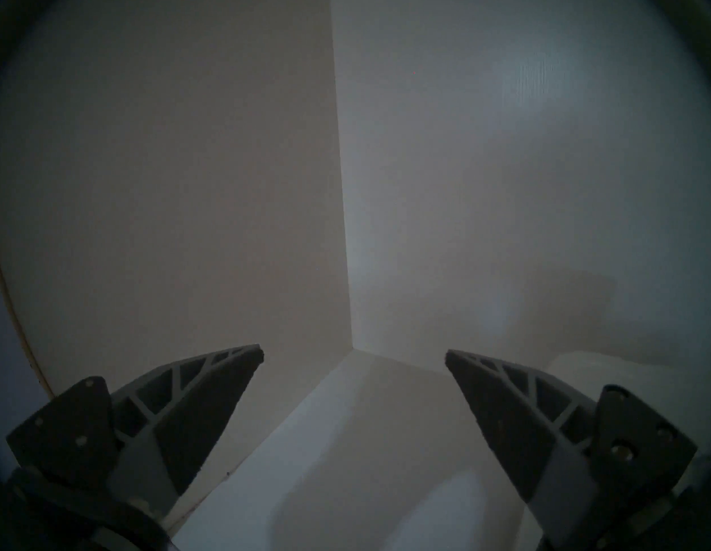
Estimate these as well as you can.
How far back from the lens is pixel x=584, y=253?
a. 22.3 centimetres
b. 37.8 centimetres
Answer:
b.
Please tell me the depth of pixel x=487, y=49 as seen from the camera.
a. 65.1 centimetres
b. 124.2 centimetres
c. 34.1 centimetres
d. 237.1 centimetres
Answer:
c.
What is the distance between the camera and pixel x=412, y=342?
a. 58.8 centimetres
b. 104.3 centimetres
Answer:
a.
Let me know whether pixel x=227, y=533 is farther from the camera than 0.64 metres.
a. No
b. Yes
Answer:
a.
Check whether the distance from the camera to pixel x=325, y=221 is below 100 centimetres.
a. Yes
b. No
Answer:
a.
